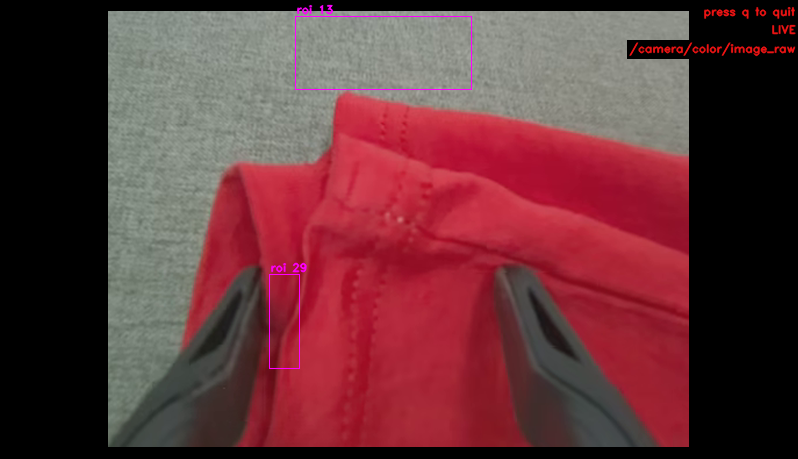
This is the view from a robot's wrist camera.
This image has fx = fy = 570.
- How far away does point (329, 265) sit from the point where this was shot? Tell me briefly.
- The camera's distance to point (329, 265) comes out to 11.0 centimetres.
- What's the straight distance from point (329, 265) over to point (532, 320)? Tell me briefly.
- Point (329, 265) and point (532, 320) are 4.0 centimetres apart.
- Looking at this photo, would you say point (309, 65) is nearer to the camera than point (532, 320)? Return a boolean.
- false
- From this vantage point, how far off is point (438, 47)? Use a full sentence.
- Relative to the camera, point (438, 47) sits at a depth of 18.7 centimetres.
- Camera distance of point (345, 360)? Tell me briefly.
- The camera is separated from point (345, 360) by 10.6 centimetres.
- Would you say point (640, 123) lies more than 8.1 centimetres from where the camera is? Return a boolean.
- true
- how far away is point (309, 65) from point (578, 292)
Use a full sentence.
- The direct distance between point (578, 292) and point (309, 65) works out to 10.2 centimetres.
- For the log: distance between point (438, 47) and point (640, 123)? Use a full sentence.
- Measured in 3D, the distance from point (438, 47) to point (640, 123) is 6.8 centimetres.
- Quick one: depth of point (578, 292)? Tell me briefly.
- The camera sees point (578, 292) at a depth of 11.9 centimetres.
